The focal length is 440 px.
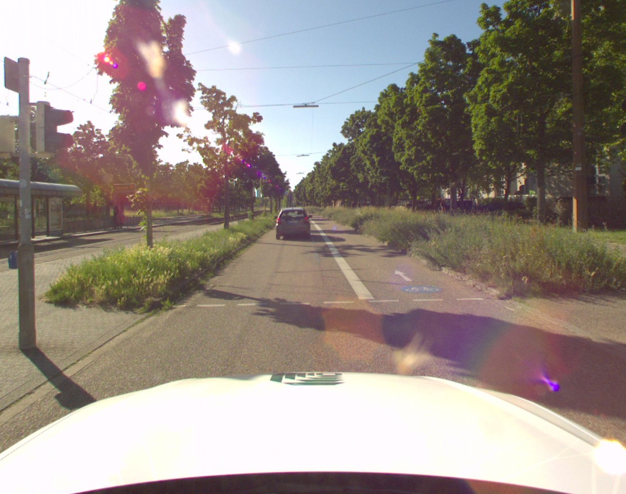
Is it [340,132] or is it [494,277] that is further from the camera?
[340,132]

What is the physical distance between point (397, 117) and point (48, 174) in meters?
39.7

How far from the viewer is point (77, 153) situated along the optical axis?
5280cm

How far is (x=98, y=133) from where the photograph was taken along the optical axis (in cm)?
5842

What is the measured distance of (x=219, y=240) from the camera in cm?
1546

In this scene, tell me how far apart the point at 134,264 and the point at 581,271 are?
7.96 m

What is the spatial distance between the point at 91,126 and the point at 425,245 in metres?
57.4

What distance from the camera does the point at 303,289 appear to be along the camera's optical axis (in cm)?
845

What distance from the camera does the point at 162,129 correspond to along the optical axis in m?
10.4

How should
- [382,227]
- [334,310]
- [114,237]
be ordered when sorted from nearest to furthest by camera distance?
1. [334,310]
2. [382,227]
3. [114,237]

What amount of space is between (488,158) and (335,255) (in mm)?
10804

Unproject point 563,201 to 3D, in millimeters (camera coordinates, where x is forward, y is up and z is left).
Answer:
(28363, 2945, -15961)

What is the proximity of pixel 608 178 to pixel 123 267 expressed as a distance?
55160 mm

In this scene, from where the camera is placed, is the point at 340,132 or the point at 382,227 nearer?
the point at 382,227

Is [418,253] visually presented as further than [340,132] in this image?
No

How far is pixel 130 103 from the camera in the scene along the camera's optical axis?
9.66m

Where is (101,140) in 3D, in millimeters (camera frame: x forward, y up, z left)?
(55404, 13737, 27710)

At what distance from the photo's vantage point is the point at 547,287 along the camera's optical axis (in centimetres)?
731

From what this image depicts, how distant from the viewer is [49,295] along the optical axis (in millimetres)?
7681

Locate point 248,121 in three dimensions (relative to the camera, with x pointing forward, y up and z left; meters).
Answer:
(19.58, 5.72, 2.95)

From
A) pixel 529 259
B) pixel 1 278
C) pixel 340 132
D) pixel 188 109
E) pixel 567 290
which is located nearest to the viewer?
pixel 567 290

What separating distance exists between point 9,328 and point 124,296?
1766mm

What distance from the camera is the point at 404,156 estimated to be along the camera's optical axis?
104 ft
